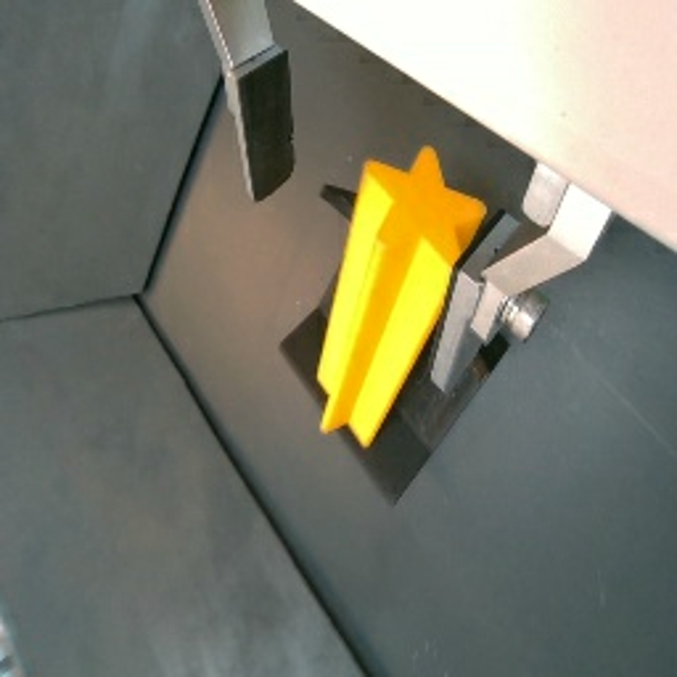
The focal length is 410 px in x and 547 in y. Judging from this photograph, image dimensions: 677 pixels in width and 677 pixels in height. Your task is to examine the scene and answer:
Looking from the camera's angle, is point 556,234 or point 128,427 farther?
point 128,427

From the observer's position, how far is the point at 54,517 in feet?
1.207

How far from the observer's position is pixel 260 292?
14.29 inches

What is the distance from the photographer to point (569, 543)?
258mm

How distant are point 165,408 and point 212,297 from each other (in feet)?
0.316

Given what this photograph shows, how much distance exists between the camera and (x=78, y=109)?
1.165ft

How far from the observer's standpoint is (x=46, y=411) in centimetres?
40.0

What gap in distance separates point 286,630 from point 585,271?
0.987ft

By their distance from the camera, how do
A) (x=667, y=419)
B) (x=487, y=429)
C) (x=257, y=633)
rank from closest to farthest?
1. (x=667, y=419)
2. (x=487, y=429)
3. (x=257, y=633)

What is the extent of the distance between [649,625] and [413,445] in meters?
0.155

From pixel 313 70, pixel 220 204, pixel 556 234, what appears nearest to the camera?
pixel 556 234

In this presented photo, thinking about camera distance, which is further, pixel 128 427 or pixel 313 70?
pixel 128 427

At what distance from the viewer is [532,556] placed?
10.65 inches

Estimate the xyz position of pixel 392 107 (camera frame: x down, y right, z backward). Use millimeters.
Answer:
(-122, 44, -289)

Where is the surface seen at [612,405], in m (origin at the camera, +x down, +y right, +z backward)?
(0.030, 0.166, -0.240)

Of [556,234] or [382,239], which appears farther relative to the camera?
[382,239]

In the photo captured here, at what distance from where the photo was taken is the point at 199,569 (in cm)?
35.6

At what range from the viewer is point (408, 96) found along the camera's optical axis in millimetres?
283

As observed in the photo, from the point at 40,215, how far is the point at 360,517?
0.366 metres

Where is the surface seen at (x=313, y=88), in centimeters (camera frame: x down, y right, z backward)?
(-14.5, -1.4, -31.9)

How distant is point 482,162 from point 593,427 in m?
0.140

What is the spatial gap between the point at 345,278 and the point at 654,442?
0.621 feet

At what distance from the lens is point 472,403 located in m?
0.281
